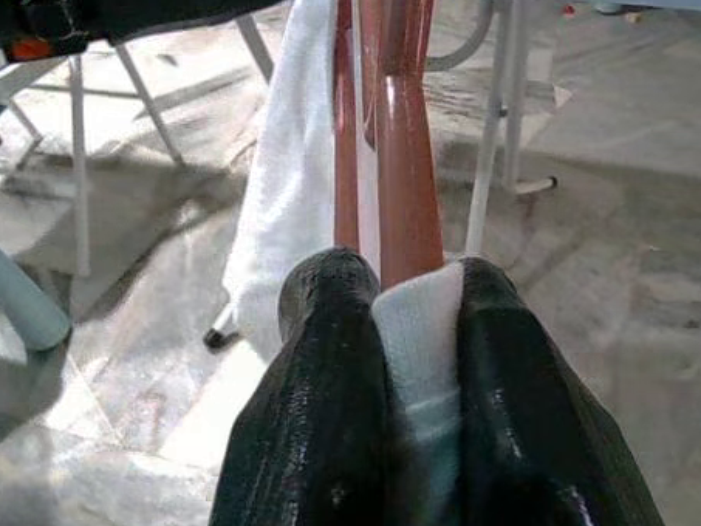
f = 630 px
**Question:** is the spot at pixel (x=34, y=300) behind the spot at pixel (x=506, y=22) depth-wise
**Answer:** yep

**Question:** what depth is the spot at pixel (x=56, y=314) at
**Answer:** approximately 111.3 centimeters

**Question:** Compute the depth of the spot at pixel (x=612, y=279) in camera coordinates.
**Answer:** approximately 113.4 centimeters

